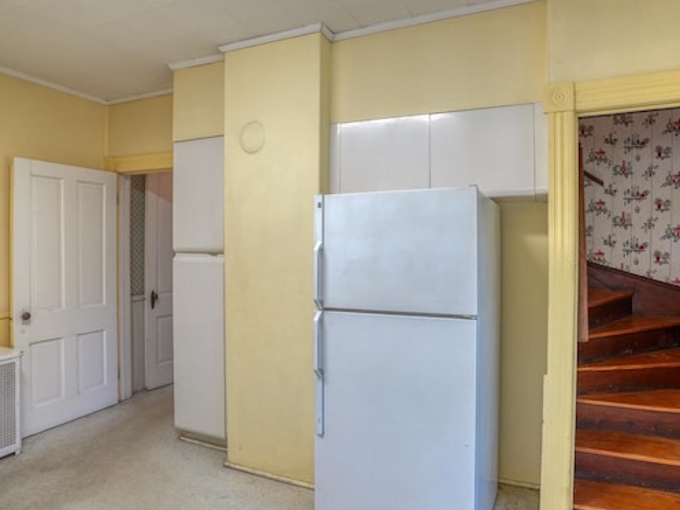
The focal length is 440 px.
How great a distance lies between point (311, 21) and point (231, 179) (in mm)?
1033

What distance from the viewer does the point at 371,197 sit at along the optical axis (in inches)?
77.4

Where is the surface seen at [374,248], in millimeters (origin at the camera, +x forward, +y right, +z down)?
(1958, 155, -30)

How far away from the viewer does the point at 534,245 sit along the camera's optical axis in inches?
92.5

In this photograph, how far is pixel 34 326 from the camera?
3.30 m

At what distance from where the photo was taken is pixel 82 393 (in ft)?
12.0

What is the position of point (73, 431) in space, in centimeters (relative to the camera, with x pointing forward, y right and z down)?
(337, -199, 133)

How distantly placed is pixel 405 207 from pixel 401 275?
30cm

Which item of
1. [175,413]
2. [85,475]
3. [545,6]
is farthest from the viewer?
[175,413]

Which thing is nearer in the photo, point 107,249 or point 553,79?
point 553,79

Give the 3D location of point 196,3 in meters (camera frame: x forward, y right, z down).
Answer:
(2.34, -0.74, -1.30)

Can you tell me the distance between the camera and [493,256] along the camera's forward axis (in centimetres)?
213

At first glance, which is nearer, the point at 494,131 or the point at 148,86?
the point at 494,131

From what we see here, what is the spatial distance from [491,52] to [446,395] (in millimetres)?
1738

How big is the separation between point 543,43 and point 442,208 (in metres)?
1.10

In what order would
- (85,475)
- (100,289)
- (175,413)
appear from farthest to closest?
1. (100,289)
2. (175,413)
3. (85,475)

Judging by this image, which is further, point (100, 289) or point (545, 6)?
point (100, 289)

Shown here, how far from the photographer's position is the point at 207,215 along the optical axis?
10.1 feet

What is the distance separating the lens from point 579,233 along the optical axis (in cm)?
207

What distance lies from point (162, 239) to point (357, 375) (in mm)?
3121

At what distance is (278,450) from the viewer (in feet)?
8.67

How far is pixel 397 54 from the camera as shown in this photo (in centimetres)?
250

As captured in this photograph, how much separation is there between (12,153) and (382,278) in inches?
120
